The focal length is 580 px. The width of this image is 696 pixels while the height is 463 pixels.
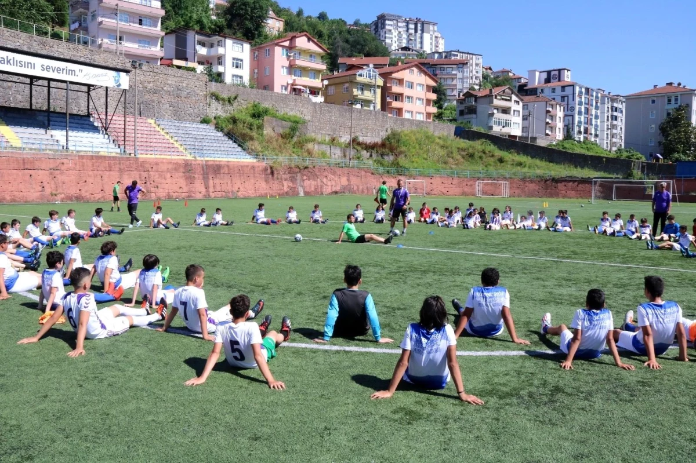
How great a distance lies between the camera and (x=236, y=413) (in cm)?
510

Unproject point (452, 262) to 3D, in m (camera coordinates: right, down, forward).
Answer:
(2.56, 0.75, 14.07)

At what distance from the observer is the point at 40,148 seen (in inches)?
1329

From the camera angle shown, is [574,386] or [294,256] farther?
[294,256]

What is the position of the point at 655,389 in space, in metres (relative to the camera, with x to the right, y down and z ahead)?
(3.07, 1.58, 5.75)

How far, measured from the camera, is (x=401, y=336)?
24.9 ft

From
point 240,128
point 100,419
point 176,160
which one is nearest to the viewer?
point 100,419

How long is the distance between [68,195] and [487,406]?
3355 cm

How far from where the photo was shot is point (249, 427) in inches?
189

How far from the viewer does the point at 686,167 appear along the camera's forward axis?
59438mm

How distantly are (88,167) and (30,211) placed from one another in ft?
29.5

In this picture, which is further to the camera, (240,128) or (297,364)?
(240,128)

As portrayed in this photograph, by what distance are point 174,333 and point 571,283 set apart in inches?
304

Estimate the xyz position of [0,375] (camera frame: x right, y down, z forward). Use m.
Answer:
(-3.60, 1.49, 5.96)

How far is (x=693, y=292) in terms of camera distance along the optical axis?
1048 centimetres

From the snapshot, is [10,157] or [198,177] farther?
[198,177]

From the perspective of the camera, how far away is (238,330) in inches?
236

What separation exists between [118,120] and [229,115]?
553 inches

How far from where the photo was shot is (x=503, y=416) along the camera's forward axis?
506cm

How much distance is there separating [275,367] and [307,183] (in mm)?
43703

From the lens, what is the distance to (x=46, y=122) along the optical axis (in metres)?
40.2

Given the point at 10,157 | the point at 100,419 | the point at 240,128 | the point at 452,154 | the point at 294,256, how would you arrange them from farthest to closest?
the point at 452,154, the point at 240,128, the point at 10,157, the point at 294,256, the point at 100,419

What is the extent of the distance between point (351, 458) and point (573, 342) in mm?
3335
